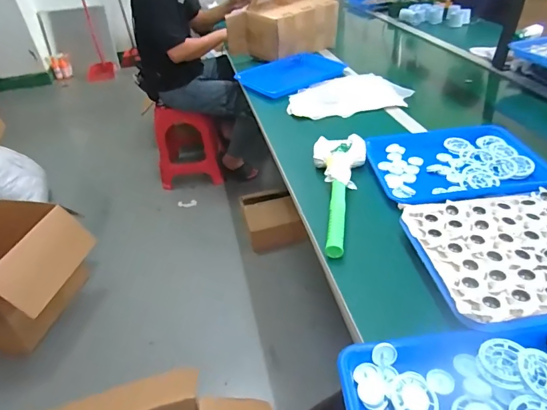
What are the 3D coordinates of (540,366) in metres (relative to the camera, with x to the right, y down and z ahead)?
(0.318, 0.192, 0.474)

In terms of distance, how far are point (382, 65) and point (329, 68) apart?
0.89 m

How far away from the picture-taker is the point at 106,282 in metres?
1.89

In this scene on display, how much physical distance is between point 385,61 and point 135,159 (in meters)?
1.51

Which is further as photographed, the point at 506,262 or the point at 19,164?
the point at 19,164

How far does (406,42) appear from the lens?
2288 mm

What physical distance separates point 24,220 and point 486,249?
1.76m

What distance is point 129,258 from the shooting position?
196.4cm

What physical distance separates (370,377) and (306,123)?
77.9cm

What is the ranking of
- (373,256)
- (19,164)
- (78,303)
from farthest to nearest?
1. (19,164)
2. (78,303)
3. (373,256)

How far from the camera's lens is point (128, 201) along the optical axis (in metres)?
2.08

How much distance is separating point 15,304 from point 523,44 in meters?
1.80

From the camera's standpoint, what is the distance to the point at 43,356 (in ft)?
4.94

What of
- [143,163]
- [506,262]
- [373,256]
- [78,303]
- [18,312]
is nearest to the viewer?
[506,262]

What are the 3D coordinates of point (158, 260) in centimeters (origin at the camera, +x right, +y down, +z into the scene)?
(-58.2, 28.2, 203.0)

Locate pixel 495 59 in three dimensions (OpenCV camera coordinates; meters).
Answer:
(0.739, -0.485, 1.322)

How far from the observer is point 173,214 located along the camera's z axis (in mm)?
2096

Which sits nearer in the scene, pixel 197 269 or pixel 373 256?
pixel 373 256

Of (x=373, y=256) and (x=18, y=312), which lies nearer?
(x=373, y=256)

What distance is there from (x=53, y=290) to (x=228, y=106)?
1061 millimetres

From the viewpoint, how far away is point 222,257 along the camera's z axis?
83.86 inches

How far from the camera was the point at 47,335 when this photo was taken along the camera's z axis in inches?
60.98

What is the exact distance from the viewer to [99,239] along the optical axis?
6.369ft
